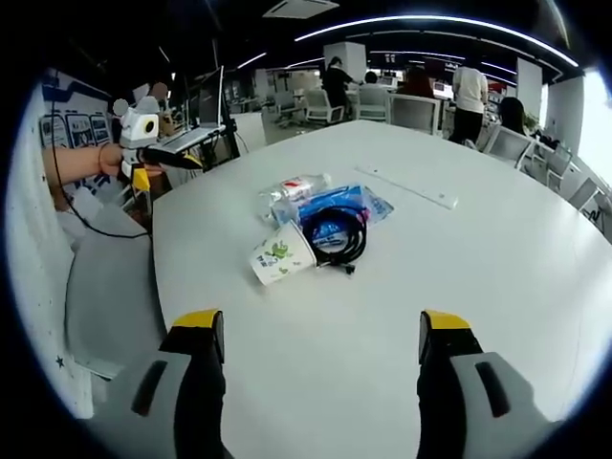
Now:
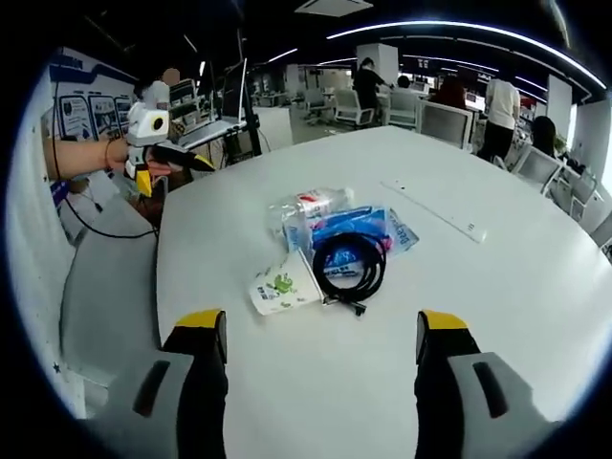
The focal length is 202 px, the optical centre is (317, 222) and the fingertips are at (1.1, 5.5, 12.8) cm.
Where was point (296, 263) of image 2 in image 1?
[289, 231]
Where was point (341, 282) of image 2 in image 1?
[330, 248]
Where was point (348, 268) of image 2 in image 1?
[334, 237]
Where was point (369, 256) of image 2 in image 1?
[351, 226]
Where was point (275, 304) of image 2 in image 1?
[274, 270]
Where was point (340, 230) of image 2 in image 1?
[323, 206]
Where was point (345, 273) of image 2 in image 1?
[332, 241]
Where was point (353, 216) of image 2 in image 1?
[333, 194]
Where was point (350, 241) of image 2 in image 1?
[332, 215]
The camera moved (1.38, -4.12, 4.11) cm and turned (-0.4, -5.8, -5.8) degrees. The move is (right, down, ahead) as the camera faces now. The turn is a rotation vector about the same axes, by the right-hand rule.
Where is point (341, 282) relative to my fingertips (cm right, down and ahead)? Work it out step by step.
In image 1: (330, 248)
Lens distortion: small
With the camera's turn undone = (330, 248) rotated by (0.4, 5.8, 5.8) degrees = (348, 249)
Parallax in y = 249 − 282 = -33 px
Pixels from centre = 249 − 222 = 27 px
Depth = (focal length × move down − pixels from centre × move ahead) ÷ parallax = (202 × (-4.12) − 27 × 4.11) ÷ (-33) = (-832.24 − 110.97) ÷ (-33) = -943.21 ÷ (-33) = 28.6 cm
Right of the camera ≈ 3.6 cm
Down from the camera ≈ 8.8 cm
From the fingertips = (right, down, depth) − fingertips = (3.6, 8.8, 28.6) − (1.1, 5.5, 12.8) = (2.5, 3.3, 15.8) cm
Between the fingers? no
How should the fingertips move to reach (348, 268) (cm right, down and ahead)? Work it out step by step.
In image 1: (334, 237)
Lens distortion: small
With the camera's turn undone = (334, 237) rotated by (0.4, 5.8, 5.8) degrees = (353, 238)
Parallax in y = 238 − 268 = -30 px
Pixels from centre = 238 − 222 = 16 px
Depth = (focal length × move down − pixels from centre × move ahead) ÷ parallax = (202 × (-4.12) − 16 × 4.11) ÷ (-30) = (-832.24 − 65.76) ÷ (-30) = -898 ÷ (-30) = 29.9 cm
Right of the camera = (x − centre x) × depth ÷ focal length = (348 − 317) × 29.9 ÷ 202 = 4.6 cm
Down from the camera = (y − centre y) × depth ÷ focal length = (268 − 222) × 29.9 ÷ 202 = 6.8 cm
From the fingertips = (right, down, depth) − fingertips = (4.6, 6.8, 29.9) − (1.1, 5.5, 12.8) = (3.5, 1.3, 17.1) cm
Between the fingers? no
